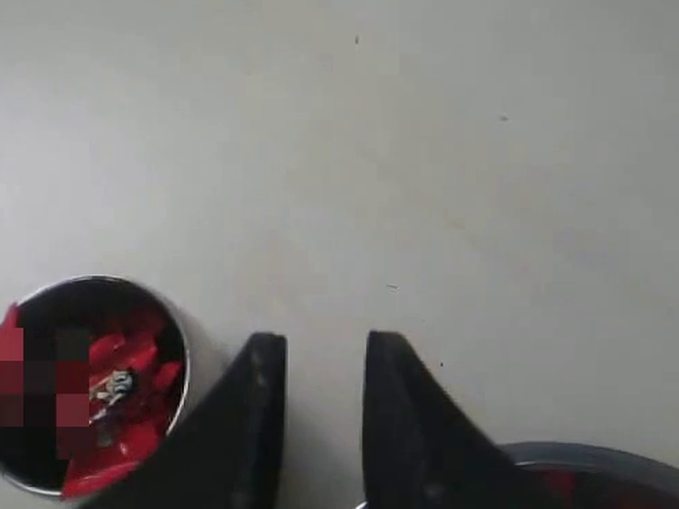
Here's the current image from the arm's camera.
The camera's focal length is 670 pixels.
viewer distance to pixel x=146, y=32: 34.6 cm
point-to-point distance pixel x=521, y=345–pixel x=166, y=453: 23.0 cm
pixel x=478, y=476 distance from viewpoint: 7.7 cm
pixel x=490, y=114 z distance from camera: 32.5 cm
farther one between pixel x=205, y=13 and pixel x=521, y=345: pixel x=205, y=13
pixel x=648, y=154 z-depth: 31.7 cm
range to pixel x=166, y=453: 8.0 cm
